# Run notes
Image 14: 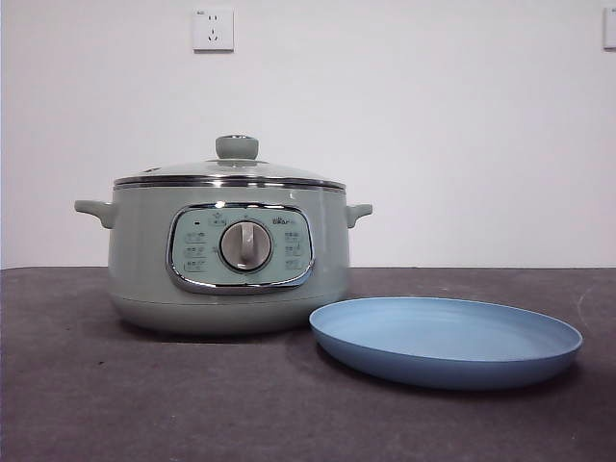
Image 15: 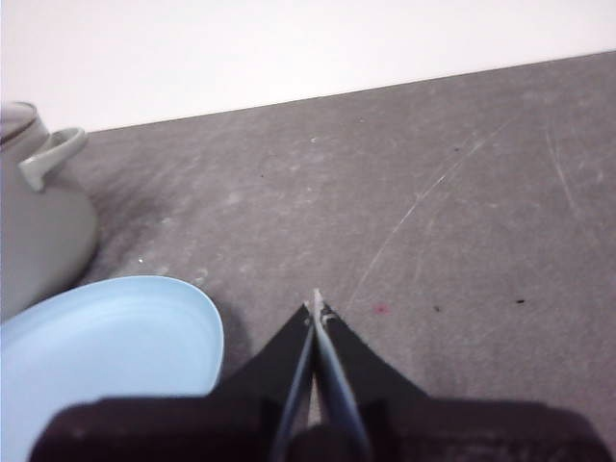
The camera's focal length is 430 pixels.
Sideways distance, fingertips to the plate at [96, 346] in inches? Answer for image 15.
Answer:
6.1 inches left
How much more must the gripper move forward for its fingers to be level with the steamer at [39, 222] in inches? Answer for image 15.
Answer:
7.8 inches
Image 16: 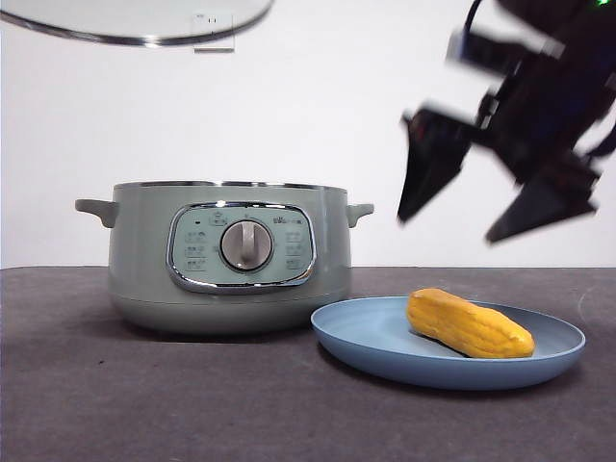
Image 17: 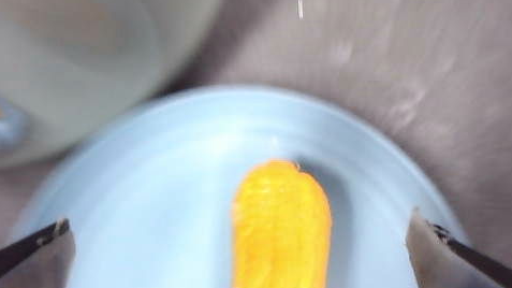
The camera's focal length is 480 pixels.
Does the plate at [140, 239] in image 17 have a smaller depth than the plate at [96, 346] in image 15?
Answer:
yes
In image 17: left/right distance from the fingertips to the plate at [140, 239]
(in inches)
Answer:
2.0 inches left
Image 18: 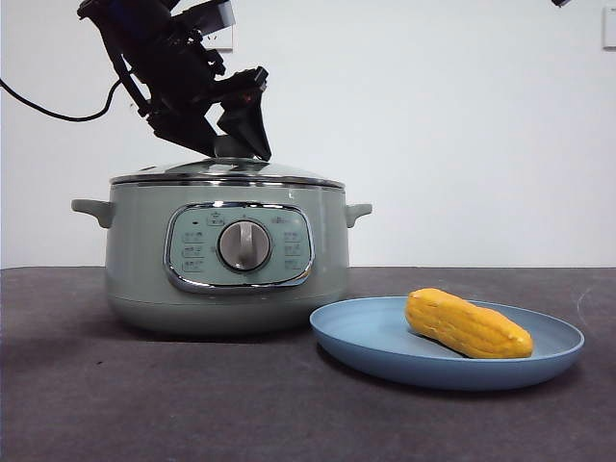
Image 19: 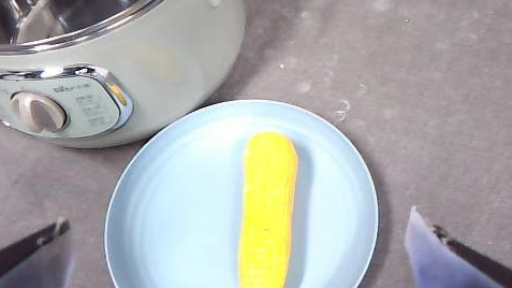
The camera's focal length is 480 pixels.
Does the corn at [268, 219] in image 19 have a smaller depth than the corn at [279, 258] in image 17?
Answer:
no
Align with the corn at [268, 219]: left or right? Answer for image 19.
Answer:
right
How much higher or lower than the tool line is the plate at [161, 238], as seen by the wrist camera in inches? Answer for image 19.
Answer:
5.2 inches down
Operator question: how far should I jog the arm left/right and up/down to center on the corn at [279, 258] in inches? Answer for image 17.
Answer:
0.5 inches right, then 1.5 inches down
